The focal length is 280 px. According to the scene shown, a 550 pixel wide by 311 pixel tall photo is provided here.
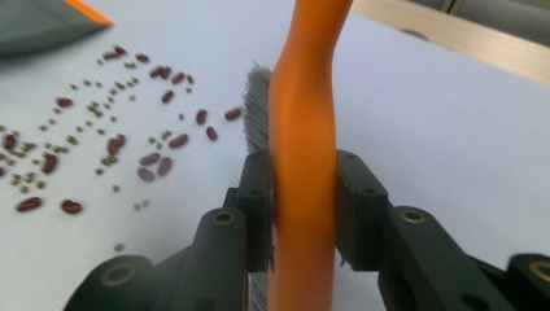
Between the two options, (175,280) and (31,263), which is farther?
(31,263)

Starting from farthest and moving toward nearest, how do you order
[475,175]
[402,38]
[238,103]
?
[402,38], [238,103], [475,175]

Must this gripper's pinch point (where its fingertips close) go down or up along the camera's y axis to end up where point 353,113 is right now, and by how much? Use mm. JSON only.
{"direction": "up", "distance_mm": 44}

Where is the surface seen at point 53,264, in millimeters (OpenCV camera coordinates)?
(-147, 74, 186)

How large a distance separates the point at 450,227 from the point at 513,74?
0.619 ft

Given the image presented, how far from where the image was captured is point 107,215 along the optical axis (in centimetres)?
20.4

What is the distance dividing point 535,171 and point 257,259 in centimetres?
24.8

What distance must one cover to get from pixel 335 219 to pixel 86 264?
0.182 m

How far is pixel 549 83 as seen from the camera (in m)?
0.288

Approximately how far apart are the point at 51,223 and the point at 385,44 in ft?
1.128

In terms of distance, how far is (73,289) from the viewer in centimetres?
17.8

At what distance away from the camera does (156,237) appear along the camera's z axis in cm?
19.4

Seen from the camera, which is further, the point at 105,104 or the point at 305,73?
the point at 105,104

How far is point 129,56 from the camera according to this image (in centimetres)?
30.4

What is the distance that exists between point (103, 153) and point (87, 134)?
0.030 meters

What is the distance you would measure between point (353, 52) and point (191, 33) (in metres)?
0.184

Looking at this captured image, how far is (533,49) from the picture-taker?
32.3cm

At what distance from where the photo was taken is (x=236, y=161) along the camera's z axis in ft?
0.745

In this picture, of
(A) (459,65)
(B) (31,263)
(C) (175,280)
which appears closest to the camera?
(C) (175,280)

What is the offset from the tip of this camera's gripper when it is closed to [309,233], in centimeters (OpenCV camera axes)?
(0.2, 1.7, -2.7)

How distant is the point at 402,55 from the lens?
293 mm

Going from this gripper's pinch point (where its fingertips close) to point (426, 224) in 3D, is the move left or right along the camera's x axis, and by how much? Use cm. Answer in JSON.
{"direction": "right", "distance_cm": 2.6}

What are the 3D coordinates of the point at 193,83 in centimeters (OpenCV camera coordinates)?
(-7.9, -7.0, 27.7)

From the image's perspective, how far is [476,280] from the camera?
0.049 metres

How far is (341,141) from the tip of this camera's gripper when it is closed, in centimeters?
13.3

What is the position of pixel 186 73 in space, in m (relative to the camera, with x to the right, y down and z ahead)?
(-0.090, -0.083, 0.286)
